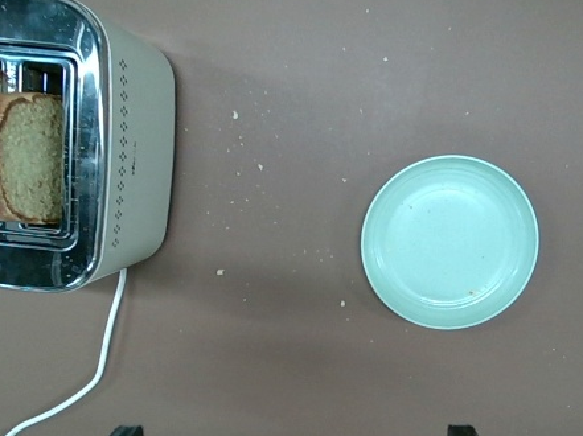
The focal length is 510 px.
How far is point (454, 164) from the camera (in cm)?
56.8
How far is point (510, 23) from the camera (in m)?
0.556
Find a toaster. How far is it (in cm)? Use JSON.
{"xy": [50, 45], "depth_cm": 40.7}
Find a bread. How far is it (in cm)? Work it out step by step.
Location: (21, 124)
Endpoints: (18, 219), (21, 92)
Size in the image = sqrt((21 - 18)**2 + (219 - 92)**2) = 127 px
Real size ~ 9.9 cm
Depth = focal length * real size / size in the image = 510 * 9.9 / 127 = 39.8 cm
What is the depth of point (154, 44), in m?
0.578
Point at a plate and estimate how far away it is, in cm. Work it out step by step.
Location: (450, 235)
Endpoints: (361, 241), (537, 241)
Size in the image = 537 - 361 = 176 px
Real size ~ 19.6 cm
Depth = focal length * real size / size in the image = 510 * 19.6 / 176 = 56.8 cm
